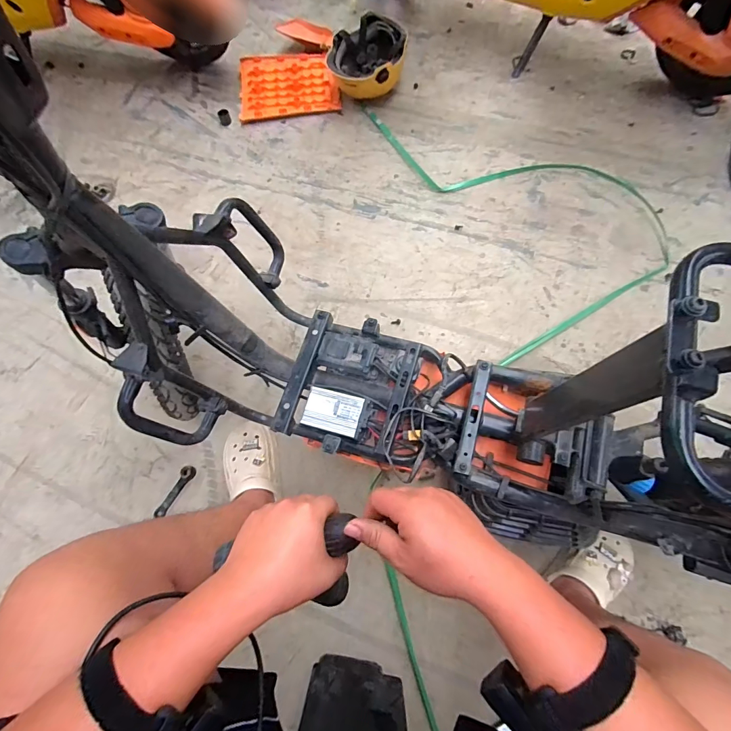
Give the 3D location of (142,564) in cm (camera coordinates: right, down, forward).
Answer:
(-23.2, 20.7, 39.6)

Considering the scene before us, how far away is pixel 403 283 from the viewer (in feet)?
3.365

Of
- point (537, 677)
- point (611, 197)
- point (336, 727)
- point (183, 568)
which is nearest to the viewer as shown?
point (537, 677)

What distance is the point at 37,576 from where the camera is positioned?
0.336 metres

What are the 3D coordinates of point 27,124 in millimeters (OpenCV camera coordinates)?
(-239, -171, 270)

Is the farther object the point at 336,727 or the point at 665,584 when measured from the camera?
the point at 665,584

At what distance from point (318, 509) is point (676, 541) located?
1.269ft

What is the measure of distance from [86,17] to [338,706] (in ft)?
5.922

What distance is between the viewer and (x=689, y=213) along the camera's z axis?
3.487ft

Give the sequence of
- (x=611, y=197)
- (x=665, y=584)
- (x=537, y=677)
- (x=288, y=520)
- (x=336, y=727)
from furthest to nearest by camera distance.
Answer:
(x=611, y=197), (x=665, y=584), (x=336, y=727), (x=288, y=520), (x=537, y=677)

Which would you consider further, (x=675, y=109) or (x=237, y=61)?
(x=237, y=61)

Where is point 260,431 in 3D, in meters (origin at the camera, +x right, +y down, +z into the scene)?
(-0.233, 0.147, 0.848)

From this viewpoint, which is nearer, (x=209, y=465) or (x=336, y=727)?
(x=336, y=727)

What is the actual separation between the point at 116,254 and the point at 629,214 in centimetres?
123.1

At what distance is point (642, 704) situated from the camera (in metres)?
0.254

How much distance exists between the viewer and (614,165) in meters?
1.111

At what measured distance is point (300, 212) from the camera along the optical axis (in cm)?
111.0

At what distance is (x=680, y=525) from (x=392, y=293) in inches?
29.72

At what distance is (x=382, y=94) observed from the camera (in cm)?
116.2

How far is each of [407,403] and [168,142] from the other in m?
1.197

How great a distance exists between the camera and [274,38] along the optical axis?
1419 mm

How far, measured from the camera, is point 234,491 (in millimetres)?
787

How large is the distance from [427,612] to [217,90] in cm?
165.1
